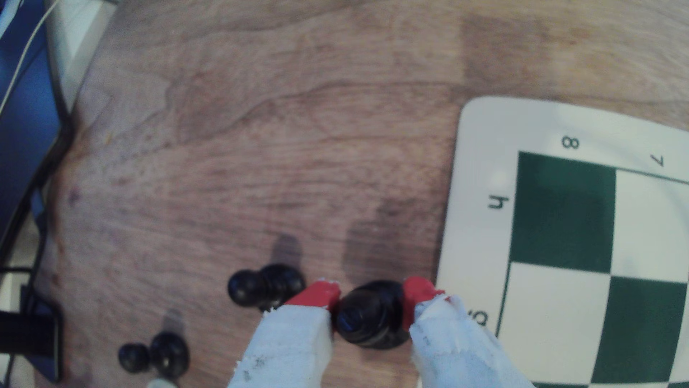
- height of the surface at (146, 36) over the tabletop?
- 0.0 cm
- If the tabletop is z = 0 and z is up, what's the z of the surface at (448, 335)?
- 4.6 cm
